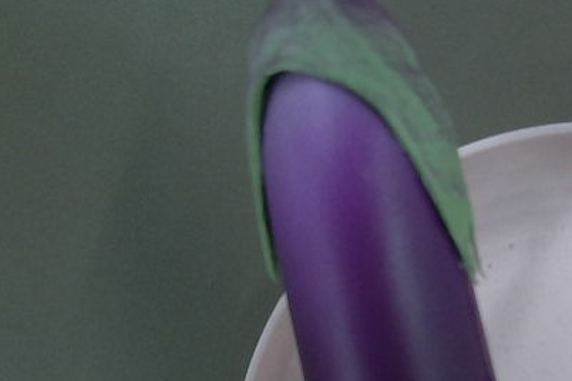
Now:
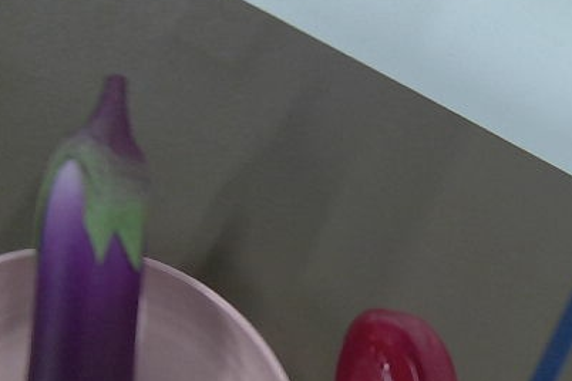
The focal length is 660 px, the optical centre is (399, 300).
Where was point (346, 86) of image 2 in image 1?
out of view
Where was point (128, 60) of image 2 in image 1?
out of view
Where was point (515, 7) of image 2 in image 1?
out of view
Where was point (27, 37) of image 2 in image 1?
out of view
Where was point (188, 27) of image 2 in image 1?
out of view
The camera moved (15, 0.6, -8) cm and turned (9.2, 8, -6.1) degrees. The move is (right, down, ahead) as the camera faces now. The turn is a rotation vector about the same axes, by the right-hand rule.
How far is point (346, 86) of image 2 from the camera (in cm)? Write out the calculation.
Same point in image 1: out of view, so can't triangulate
Estimated depth ≈ 31.5 cm
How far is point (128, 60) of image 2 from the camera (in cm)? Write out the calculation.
Same point in image 1: out of view, so can't triangulate
Estimated depth ≈ 31.6 cm
